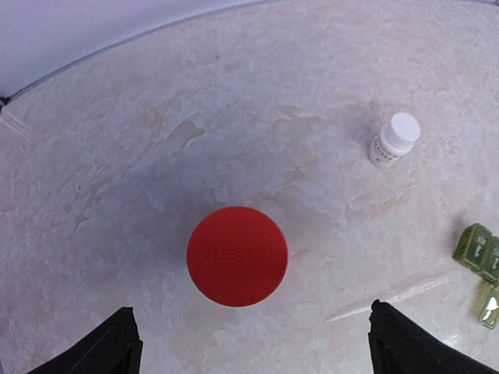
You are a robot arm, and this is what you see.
1. With depth measured from the camera, does `depth(the small white bottle at column 394, row 142) < depth(the cap at column 236, row 248)` hold?
a) no b) yes
a
2. First claim: the small white bottle at column 394, row 142 is not nearer the camera than the cap at column 236, row 248. Second claim: the cap at column 236, row 248 is not nearer the camera than the small white bottle at column 394, row 142. Which is mistaken, the first claim or the second claim?
a) the first claim b) the second claim
b
3. If a finger tracing straight across the picture must touch the small white bottle at column 394, row 142 before the cap at column 236, row 248, does it start from the left or right?
a) right b) left
a
4. Going to the small white bottle at column 394, row 142 and then back again, does the gripper move leftward first, in the camera's view?
a) no b) yes
a
5. If the photo were rotated 90 degrees clockwise, which would be further left: the small white bottle at column 394, row 142 or the cap at column 236, row 248?
a) the small white bottle b) the cap
b
